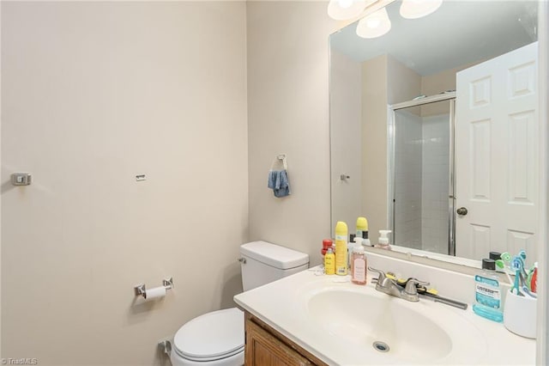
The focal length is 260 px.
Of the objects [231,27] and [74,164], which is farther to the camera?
[231,27]

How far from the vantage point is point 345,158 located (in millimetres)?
1281

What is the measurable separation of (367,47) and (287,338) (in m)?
1.24

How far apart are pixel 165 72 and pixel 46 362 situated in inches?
60.9

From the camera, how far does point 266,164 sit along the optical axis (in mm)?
1684

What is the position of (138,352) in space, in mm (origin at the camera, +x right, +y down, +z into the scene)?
(-748, 932, 1412)

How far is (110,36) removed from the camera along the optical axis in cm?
131

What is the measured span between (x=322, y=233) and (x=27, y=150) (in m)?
1.41

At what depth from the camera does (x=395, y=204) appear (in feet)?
3.67

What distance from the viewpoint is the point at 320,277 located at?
3.66 ft

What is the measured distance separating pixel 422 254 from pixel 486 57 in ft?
2.41

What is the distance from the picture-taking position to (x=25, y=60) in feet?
3.67

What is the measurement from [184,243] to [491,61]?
65.0 inches

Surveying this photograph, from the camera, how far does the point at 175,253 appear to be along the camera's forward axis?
1.53 metres

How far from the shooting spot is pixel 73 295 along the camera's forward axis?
1.23 metres

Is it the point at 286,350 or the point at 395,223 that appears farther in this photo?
the point at 395,223

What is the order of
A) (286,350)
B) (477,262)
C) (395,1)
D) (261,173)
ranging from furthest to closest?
(261,173) → (395,1) → (477,262) → (286,350)

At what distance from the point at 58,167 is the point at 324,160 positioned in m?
1.27

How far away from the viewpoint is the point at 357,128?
1245 millimetres

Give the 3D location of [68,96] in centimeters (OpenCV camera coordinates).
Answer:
(-97, -41, 121)

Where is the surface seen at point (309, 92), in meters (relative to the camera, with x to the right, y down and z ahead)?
(0.19, -0.49, 1.40)

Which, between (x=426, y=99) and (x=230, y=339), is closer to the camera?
(x=426, y=99)

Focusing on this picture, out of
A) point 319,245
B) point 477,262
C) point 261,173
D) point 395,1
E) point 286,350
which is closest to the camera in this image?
point 286,350
